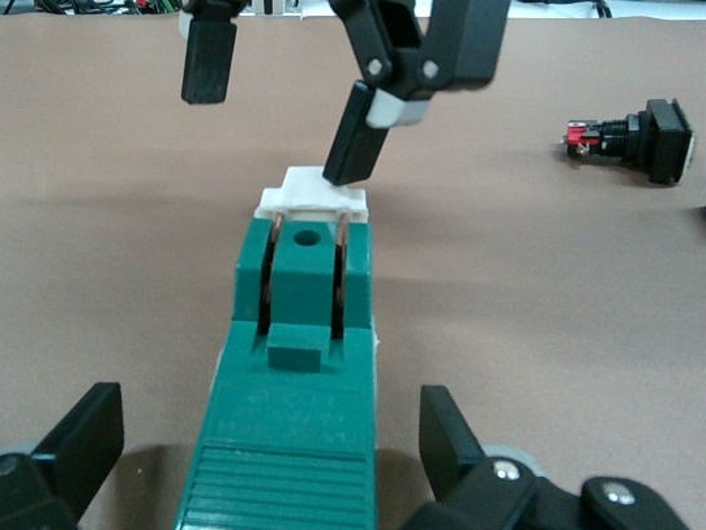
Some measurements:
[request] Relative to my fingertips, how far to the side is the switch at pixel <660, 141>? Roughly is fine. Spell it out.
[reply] twenty centimetres to the right
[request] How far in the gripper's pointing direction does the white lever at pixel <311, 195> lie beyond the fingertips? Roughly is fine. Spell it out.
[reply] two centimetres
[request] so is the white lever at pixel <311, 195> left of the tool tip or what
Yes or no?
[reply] no
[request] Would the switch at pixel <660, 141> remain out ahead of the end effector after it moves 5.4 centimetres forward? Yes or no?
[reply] yes
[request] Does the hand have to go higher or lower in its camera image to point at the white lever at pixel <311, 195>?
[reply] up
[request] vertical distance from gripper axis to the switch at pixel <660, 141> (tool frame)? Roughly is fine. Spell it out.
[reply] ten centimetres up
